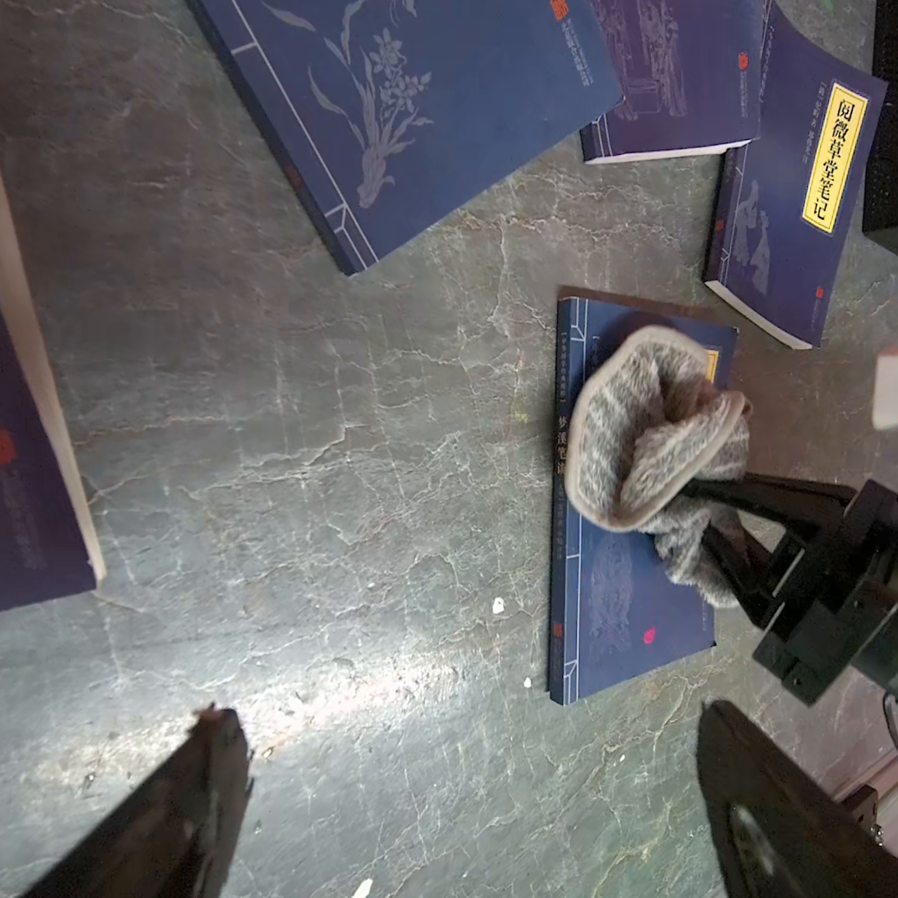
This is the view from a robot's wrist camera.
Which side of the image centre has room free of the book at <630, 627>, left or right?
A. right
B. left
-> B
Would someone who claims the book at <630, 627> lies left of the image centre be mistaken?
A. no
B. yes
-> B
